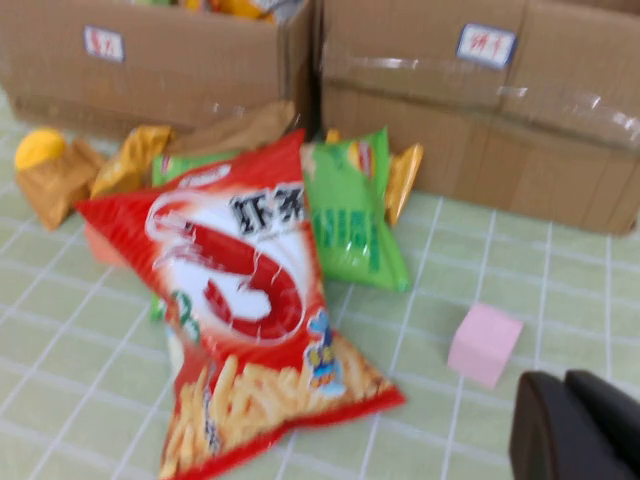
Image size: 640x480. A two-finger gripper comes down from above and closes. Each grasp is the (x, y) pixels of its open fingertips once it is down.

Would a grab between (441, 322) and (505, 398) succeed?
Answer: Yes

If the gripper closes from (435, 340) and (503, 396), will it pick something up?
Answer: Yes

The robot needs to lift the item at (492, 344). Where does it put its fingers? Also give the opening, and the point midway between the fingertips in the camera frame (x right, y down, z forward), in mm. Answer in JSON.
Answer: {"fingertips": [[443, 332], [520, 372]], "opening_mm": 59, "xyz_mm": [119, 71, 442]}

